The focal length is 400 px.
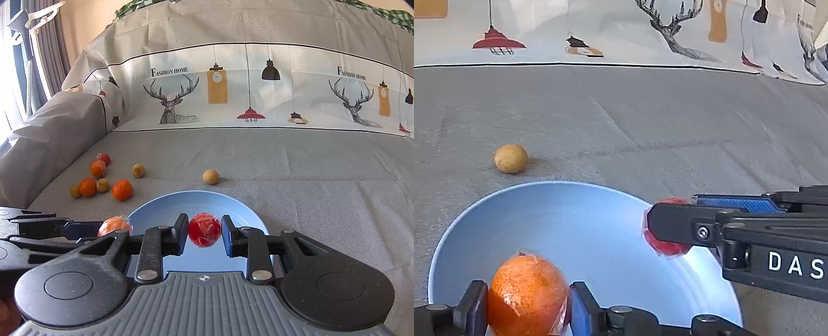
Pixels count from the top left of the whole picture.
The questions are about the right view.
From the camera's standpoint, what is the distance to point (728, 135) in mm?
537

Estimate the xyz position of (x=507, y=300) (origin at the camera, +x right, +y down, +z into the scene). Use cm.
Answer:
(-3.9, 4.7, 13.2)

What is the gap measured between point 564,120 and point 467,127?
11.0cm

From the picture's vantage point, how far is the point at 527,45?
574mm

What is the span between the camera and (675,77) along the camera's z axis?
658 millimetres

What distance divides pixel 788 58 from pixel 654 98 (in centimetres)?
70.1

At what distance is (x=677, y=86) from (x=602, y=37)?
161mm

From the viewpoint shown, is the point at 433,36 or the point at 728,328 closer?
the point at 728,328

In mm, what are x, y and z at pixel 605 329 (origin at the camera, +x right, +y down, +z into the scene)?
(-3, 44, 104)

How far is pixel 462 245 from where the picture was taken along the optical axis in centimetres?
23.0

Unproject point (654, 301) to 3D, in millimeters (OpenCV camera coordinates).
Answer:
(26, 91, 266)

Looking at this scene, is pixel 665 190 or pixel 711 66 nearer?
pixel 665 190

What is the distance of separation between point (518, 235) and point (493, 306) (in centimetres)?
13.9

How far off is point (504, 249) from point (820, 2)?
1.285 m

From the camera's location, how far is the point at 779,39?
1.001 m

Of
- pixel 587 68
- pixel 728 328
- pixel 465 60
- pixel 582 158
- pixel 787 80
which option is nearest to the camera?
pixel 728 328

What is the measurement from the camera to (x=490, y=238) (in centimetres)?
25.1

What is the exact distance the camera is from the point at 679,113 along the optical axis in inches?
21.36

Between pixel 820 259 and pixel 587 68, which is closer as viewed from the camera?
pixel 820 259

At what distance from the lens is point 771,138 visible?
1.921ft

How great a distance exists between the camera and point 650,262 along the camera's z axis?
294mm

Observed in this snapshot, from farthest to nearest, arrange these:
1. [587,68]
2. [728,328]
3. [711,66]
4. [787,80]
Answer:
[787,80], [711,66], [587,68], [728,328]

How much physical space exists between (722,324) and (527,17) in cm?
60.1
